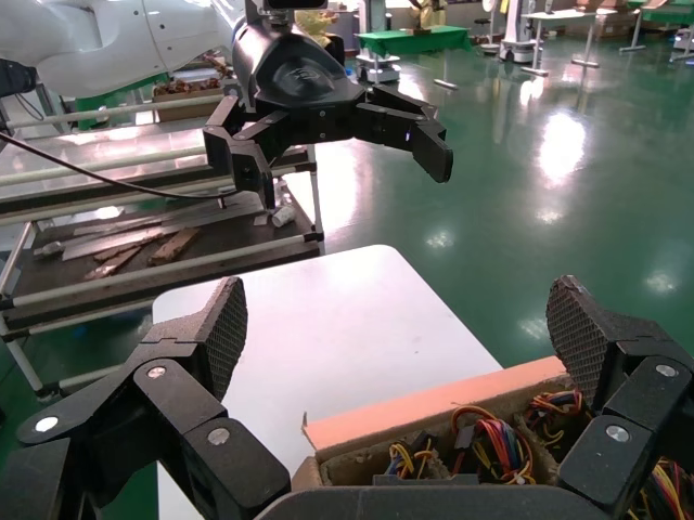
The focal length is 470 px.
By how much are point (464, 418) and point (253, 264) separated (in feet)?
5.097

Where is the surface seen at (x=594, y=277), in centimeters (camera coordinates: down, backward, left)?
(8.6, -220.1, -118.1)

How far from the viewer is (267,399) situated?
80.3 centimetres

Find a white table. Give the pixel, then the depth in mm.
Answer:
(335, 326), 948 mm

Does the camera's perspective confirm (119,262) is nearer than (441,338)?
No

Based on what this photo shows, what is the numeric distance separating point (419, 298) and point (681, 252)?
2037 mm

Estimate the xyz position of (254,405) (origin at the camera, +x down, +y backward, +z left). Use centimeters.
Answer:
(24.4, -79.3, 15.4)

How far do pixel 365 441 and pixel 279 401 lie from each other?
1.365ft

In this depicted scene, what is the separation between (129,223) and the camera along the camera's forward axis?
2176 mm

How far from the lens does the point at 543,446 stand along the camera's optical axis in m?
0.421

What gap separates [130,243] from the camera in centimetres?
204.0

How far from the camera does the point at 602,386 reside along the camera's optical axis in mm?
113

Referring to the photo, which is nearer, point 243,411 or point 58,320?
point 243,411

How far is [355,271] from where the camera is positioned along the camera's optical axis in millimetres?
1103

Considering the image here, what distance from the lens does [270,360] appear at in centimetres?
87.7

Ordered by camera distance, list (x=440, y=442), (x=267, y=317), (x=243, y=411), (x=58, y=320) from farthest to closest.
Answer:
1. (x=58, y=320)
2. (x=267, y=317)
3. (x=243, y=411)
4. (x=440, y=442)

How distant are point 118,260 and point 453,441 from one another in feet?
5.976

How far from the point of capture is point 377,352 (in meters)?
0.879
